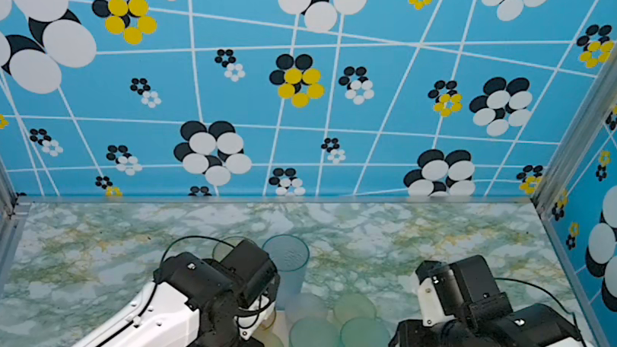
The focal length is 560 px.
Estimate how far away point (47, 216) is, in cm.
120.9
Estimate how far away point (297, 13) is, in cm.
95.8
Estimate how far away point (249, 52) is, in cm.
100.4
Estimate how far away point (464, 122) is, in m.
1.119
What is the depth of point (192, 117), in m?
1.106
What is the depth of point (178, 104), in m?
1.095
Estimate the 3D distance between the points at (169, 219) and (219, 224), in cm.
10.9
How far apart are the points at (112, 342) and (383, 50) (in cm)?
76.3
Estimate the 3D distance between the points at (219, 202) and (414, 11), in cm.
54.4
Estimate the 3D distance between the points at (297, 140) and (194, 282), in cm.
65.4
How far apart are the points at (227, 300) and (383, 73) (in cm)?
65.2
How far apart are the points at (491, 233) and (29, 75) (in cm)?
96.9
